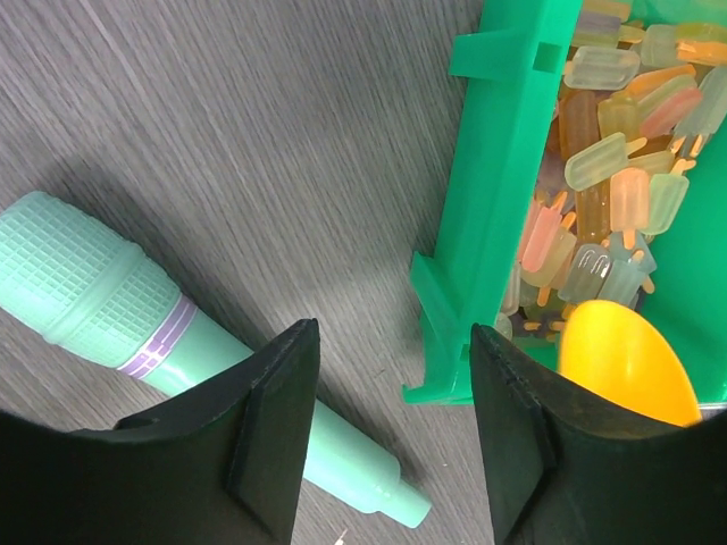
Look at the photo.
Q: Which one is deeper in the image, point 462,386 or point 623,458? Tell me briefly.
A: It's point 462,386.
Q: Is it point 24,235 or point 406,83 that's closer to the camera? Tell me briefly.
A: Point 24,235.
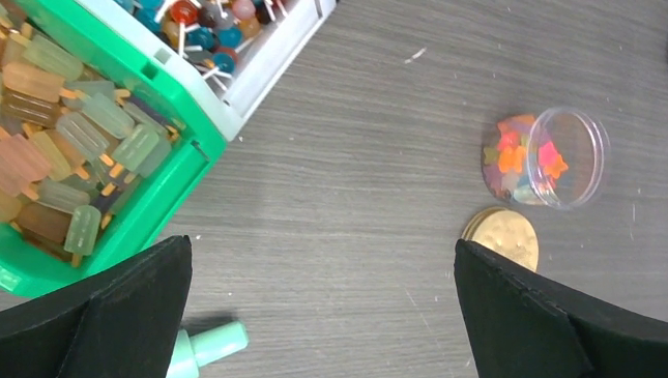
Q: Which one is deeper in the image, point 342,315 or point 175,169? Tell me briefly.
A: It's point 342,315.
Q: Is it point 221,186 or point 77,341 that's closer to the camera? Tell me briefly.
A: Point 77,341.
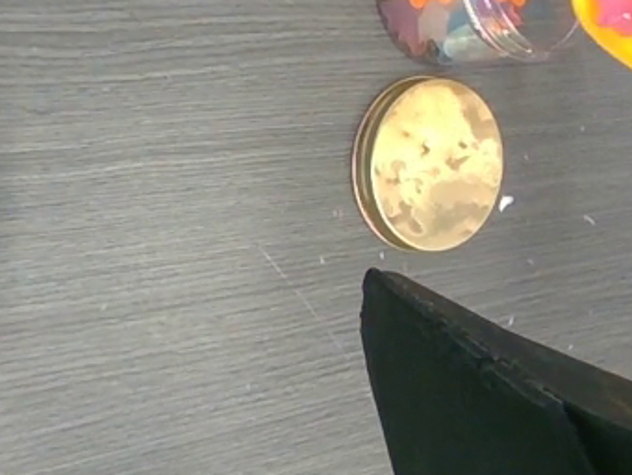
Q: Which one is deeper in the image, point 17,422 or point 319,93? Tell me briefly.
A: It's point 319,93.
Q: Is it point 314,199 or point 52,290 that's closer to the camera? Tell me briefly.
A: Point 52,290.
